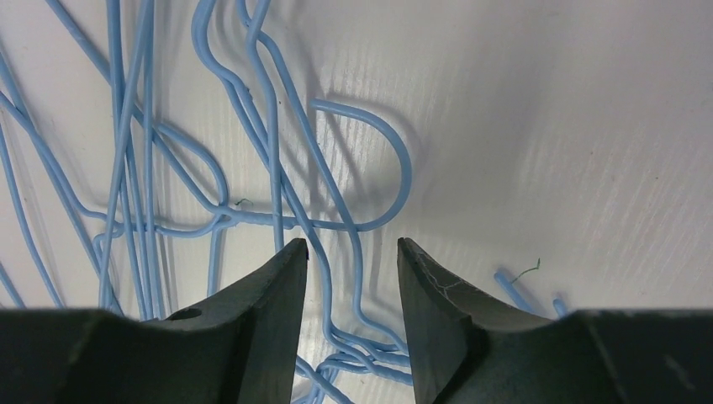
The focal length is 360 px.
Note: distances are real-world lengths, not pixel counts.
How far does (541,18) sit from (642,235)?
8.6 centimetres

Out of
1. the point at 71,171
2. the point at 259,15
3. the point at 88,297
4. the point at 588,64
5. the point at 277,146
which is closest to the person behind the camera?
the point at 588,64

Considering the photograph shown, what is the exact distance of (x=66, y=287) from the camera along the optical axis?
25.6cm

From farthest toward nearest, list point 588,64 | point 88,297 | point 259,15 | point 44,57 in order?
point 88,297 > point 44,57 > point 259,15 > point 588,64

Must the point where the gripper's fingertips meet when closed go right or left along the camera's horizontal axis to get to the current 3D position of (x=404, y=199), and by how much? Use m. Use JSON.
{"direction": "right", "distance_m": 0.023}

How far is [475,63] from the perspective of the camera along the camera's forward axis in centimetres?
12.7

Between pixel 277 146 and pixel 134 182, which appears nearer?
pixel 277 146

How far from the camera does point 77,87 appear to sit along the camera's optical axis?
185 mm

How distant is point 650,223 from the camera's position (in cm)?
13.0

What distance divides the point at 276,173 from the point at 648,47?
0.14 metres

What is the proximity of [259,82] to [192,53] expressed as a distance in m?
0.03

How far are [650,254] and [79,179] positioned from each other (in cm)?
28.3

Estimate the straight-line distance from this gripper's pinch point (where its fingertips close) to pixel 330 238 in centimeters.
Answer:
2.6

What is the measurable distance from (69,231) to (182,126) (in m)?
0.13

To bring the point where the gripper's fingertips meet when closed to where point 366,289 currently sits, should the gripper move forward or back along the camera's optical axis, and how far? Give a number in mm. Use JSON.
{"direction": "forward", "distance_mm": 29}

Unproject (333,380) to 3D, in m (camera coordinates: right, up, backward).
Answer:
(-0.012, -0.103, -0.210)

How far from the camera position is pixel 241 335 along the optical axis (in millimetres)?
64

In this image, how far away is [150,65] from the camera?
0.17 meters

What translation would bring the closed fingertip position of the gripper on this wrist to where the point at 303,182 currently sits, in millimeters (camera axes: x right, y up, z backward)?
(-22, 26, -16)

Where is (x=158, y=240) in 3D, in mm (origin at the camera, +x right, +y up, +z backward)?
(-114, -21, -210)

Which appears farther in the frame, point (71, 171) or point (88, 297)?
point (88, 297)

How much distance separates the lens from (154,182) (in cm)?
19.4

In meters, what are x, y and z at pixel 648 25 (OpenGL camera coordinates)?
(0.089, 0.054, -0.109)

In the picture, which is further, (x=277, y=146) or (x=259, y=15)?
(x=277, y=146)

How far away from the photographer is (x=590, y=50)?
0.12 metres

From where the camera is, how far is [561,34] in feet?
0.38

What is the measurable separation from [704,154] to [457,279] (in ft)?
0.31
